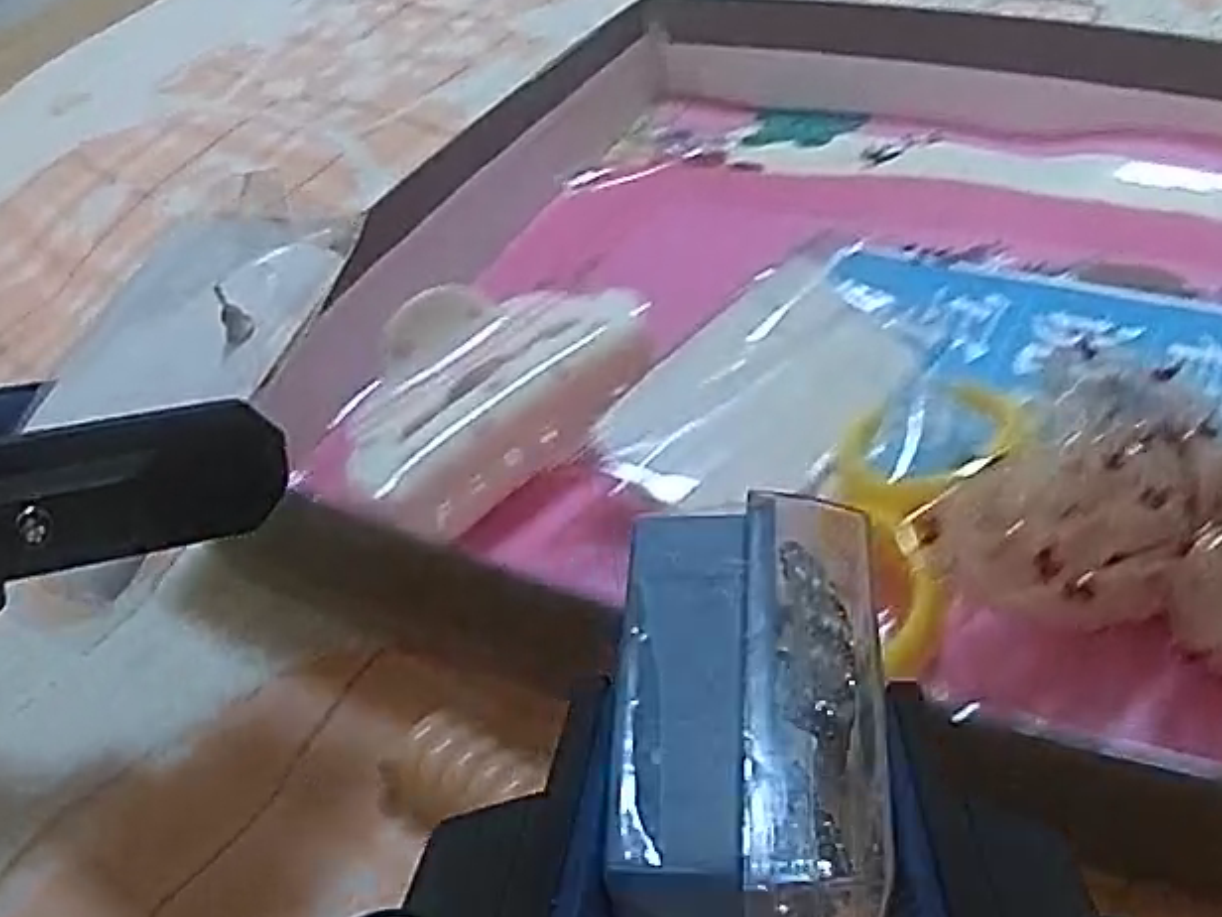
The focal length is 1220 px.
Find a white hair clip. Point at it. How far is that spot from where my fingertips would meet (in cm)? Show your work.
Where the fingertips would meet: at (756, 754), depth ≈ 12.9 cm
White hair clip: at (508, 382), depth ≈ 24.9 cm
Forward = object depth − fingertip depth = 24.9 − 12.9 = 12.0 cm
Right of the fingertips ≈ -5.0 cm
Down from the fingertips ≈ -4.4 cm
Total distance = √(forward² + right² + down²) = √(12.0² + (-5.0)² + (-4.4)²) = 13.7 cm
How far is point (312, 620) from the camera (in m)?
0.243
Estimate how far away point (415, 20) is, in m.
0.491
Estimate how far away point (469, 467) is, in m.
0.240
